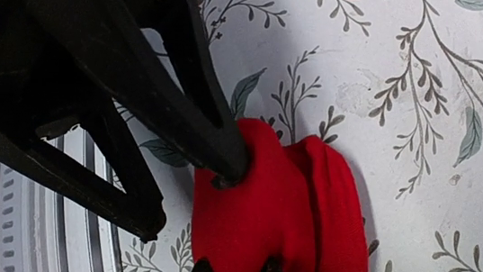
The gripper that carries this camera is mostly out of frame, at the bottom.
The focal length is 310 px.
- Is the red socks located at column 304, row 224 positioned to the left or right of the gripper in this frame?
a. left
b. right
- b
